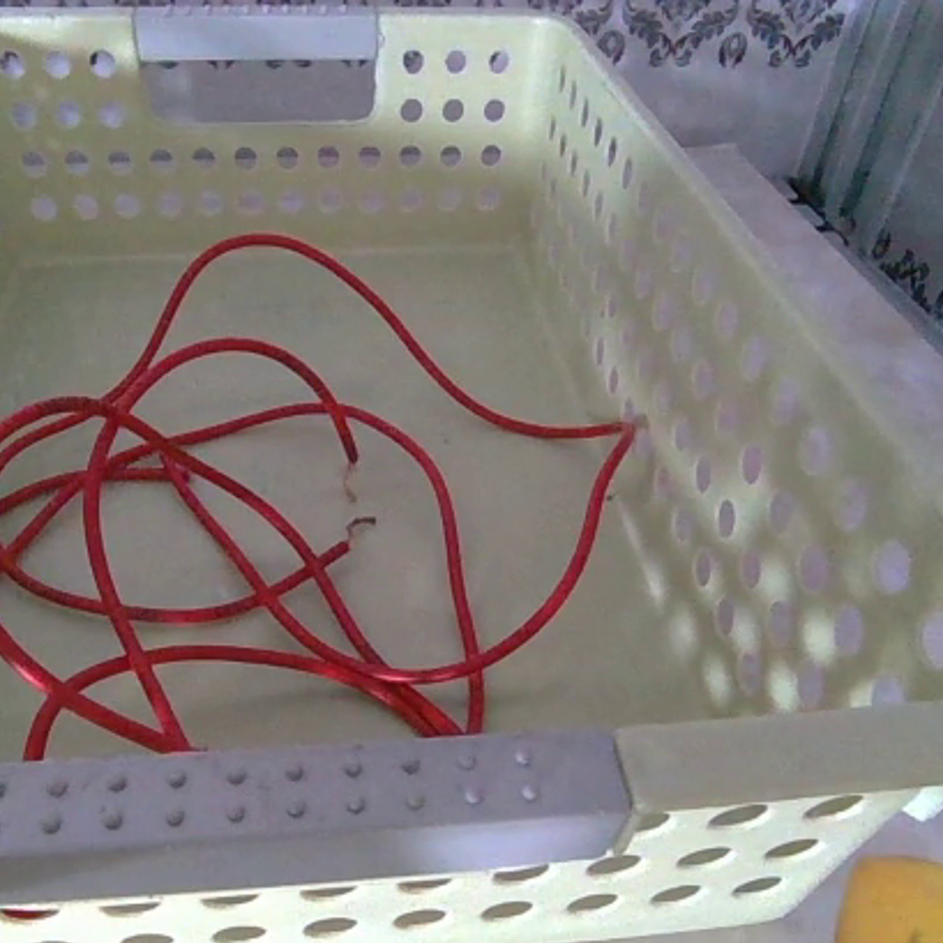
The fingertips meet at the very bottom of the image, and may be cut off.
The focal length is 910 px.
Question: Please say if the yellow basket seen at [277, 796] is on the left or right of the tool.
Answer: left

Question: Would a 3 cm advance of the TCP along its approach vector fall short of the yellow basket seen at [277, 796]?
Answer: no

